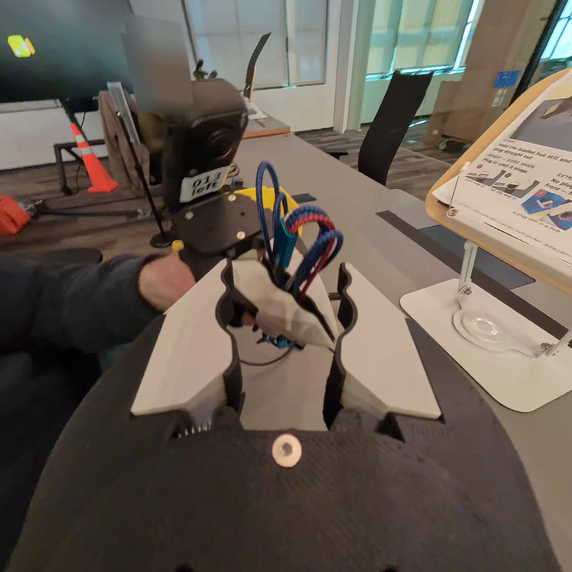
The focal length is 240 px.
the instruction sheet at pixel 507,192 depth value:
30.4 centimetres
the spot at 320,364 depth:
36.8 centimetres
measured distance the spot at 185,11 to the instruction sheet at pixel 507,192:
527.9 centimetres
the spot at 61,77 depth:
251.8 centimetres
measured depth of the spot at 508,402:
30.9 centimetres
